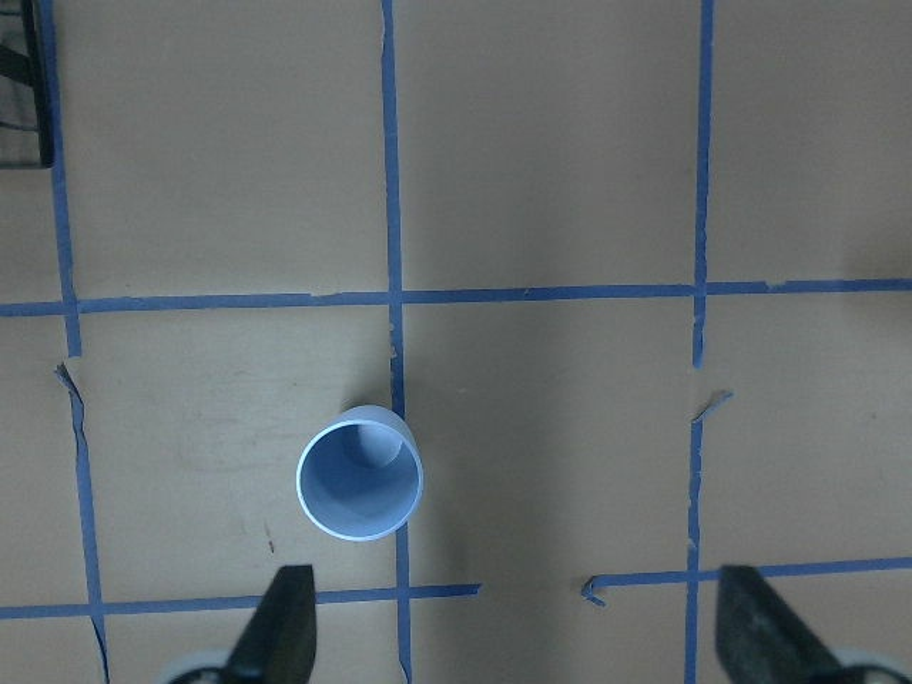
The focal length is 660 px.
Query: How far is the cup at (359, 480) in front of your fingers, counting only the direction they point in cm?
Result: 33.0
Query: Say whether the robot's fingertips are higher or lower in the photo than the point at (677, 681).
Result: higher
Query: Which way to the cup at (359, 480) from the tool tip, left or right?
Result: left
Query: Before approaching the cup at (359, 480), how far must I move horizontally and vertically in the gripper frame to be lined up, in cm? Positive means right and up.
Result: [-9.0, -8.3]
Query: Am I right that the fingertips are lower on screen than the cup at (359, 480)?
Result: yes
